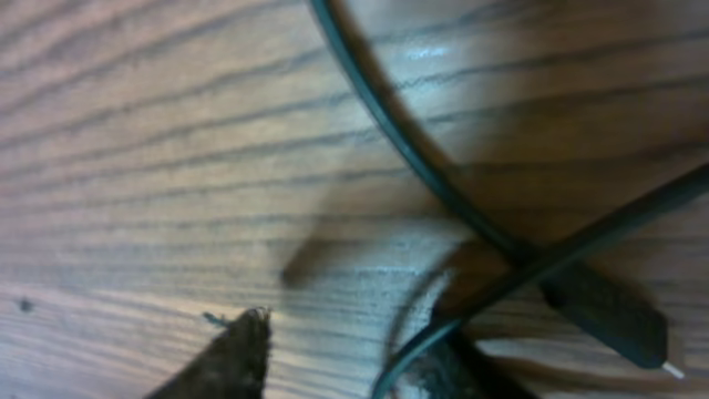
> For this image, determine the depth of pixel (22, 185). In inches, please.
Its depth is about 5.1 in.
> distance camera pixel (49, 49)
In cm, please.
It's 9.9 cm away.
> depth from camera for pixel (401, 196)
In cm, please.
8.4 cm, roughly.
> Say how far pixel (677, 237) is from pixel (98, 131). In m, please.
Around 0.147 m, point to point.
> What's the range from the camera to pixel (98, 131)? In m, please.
0.106 m.
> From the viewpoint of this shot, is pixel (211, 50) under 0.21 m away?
yes
